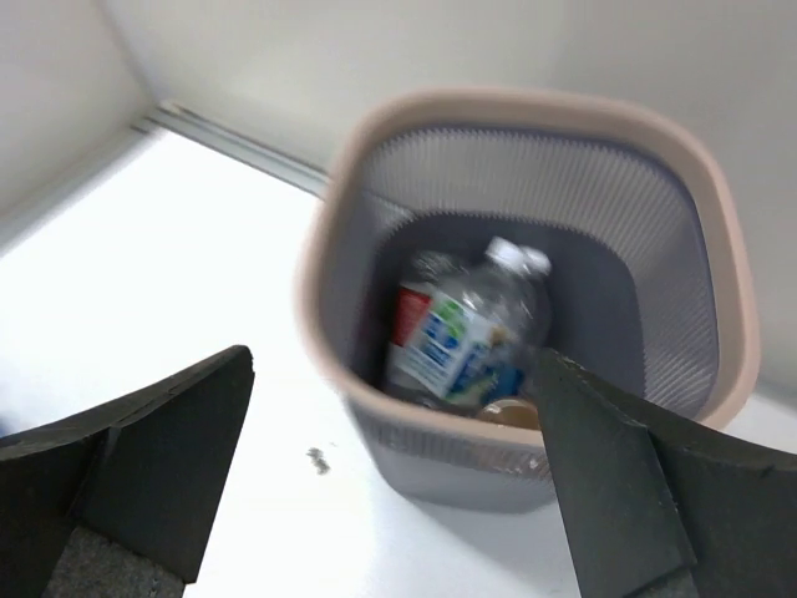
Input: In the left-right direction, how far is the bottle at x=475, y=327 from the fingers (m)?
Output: Something like 0.054 metres to the right.
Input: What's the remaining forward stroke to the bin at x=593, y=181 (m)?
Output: Looks like 0.235 metres.
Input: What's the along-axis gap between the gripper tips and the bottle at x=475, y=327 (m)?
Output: 0.138 metres from the fingertips.
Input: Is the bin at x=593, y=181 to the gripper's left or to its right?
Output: Right, as far as I can tell.
